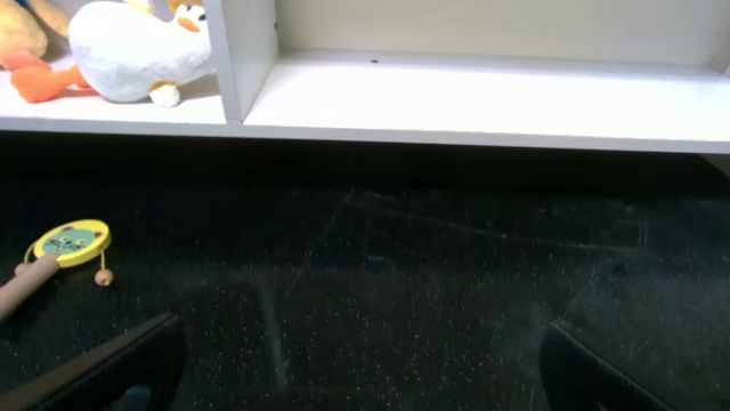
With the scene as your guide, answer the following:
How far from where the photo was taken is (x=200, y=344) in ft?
0.798

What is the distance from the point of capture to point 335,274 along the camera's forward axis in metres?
0.294

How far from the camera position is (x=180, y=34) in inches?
11.30

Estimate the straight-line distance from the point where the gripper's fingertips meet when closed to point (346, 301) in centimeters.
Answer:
17.9

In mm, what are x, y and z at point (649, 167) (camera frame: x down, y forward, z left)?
(-49, 435, -337)

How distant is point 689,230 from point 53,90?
0.580 m

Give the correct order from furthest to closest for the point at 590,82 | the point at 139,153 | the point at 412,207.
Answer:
the point at 139,153, the point at 590,82, the point at 412,207

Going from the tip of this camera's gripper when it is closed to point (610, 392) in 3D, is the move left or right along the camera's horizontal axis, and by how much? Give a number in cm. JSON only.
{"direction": "right", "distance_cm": 4.7}

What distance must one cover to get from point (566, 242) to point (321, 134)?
0.234m

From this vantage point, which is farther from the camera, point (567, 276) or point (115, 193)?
point (115, 193)

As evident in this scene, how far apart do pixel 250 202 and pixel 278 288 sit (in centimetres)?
11.3

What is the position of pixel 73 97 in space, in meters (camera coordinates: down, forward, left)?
(-0.096, 0.318, 0.249)

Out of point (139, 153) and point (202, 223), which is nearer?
point (202, 223)

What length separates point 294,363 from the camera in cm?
23.6

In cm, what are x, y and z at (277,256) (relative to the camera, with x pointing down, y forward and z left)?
(3.9, 30.8, 7.0)

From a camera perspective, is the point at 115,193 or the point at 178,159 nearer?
the point at 115,193

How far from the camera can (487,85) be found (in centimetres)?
37.4

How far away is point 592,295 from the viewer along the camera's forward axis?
11.24 inches

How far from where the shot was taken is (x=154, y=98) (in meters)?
0.304

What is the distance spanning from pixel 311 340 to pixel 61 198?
0.973 ft

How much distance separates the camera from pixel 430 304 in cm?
27.4

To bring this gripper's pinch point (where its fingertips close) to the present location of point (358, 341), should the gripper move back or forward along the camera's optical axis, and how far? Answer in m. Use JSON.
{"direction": "forward", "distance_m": 0.150}

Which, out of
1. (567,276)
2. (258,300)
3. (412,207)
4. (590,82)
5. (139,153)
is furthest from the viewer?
(139,153)

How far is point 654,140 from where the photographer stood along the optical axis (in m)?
0.296

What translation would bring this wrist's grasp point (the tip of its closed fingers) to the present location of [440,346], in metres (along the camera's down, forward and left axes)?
(0.061, 0.149, -0.051)

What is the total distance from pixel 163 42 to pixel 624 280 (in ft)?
1.337

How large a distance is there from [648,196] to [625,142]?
134 millimetres
